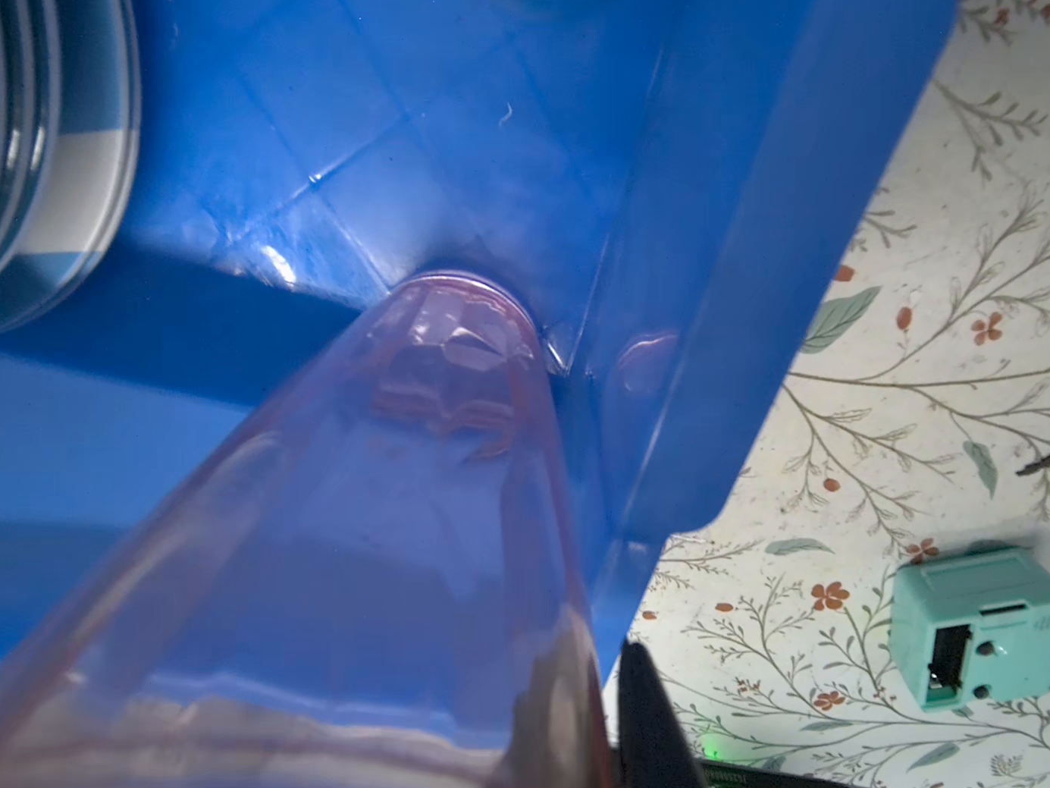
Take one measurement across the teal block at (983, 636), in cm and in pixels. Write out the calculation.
True span ≈ 6.5 cm
Opposite edges: (971, 552), (993, 699)
Apparent span = √((993 − 971)² + (699 − 552)²) = 149 px
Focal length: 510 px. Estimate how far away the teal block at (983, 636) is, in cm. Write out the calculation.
Depth = focal length × true span / apparent span = 510 × 6.5 / 149 = 22.2 cm
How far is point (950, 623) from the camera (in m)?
0.213
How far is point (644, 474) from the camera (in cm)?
9.1
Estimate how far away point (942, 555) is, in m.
0.238
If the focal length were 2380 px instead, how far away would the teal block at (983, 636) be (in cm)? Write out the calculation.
Depth = focal length × true span / apparent span = 2380 × 6.5 / 149 = 103.8 cm
